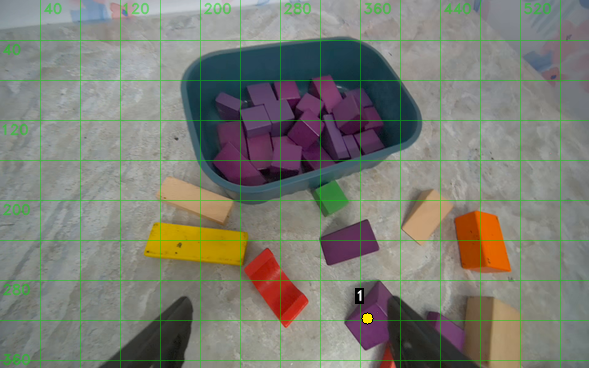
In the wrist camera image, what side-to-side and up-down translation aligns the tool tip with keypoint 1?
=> 7.0 cm to the right and 9.8 cm down.
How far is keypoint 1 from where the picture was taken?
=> About 18.9 cm from the camera.
